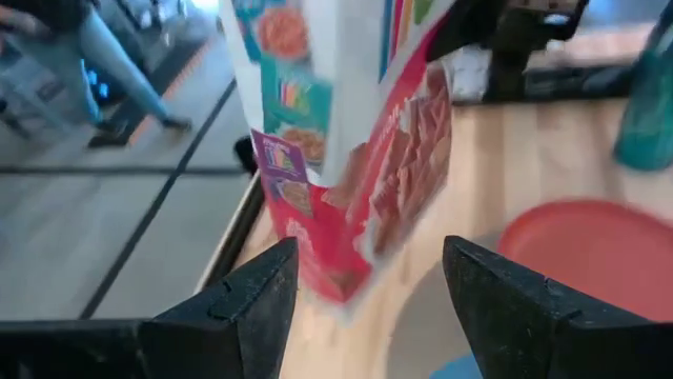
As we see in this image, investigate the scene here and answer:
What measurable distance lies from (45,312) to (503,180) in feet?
6.996

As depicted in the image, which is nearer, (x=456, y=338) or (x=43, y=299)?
(x=456, y=338)

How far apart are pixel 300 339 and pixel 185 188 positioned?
1.780m

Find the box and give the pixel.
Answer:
(347, 137)

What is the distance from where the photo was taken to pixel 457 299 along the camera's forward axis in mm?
94

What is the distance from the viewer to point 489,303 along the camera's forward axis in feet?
0.257

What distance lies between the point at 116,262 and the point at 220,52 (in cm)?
205.0

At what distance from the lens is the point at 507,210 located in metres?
0.431

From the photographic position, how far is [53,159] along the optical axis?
102.39 inches

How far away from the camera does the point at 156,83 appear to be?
9.697 ft

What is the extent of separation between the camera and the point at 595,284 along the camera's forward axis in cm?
34.2

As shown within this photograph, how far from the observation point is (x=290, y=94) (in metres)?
0.157

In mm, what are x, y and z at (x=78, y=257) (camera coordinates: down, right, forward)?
(353, -1422, 1834)

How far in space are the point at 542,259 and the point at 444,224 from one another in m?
0.117

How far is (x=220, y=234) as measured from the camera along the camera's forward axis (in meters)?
1.664

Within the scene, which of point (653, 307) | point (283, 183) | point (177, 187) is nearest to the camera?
point (283, 183)

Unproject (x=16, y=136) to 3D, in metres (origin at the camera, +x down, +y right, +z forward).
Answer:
(-0.502, -2.890, 3.013)

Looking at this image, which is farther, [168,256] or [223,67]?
[223,67]
